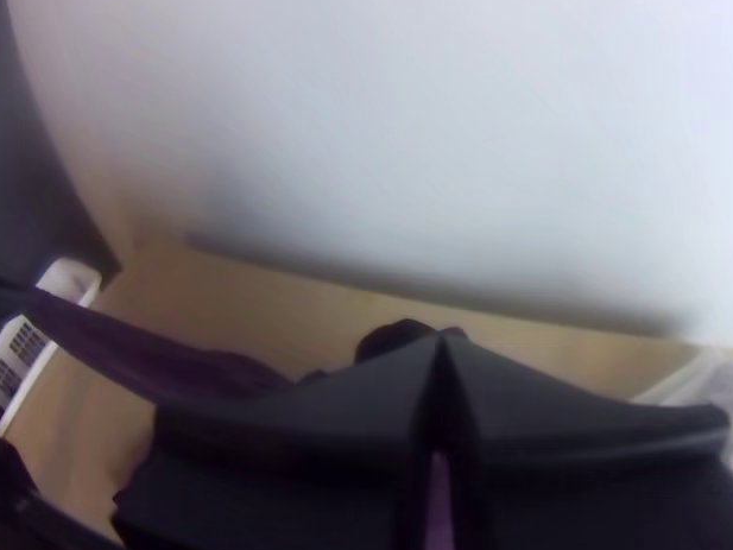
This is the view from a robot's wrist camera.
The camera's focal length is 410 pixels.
Operator: Taking 400 millimeters as the threshold, is the point at (405, 202) beyond it from the camera?
Robot: Yes
Operator: Taking 210 millimeters as the threshold, is the point at (500, 155) beyond it from the camera?
Robot: Yes
Operator: Taking 100 millimeters as the threshold, is the point at (722, 114) beyond it from the camera?
Robot: Yes
Operator: Taking 200 millimeters as the threshold, is the point at (476, 95) beyond it from the camera?
Robot: Yes
Operator: Taking 300 millimeters as the threshold, is the point at (353, 146) beyond it from the camera?
Robot: Yes
Operator: Taking 1000 millimeters as the threshold, is the point at (222, 298) beyond it from the camera?
Robot: No
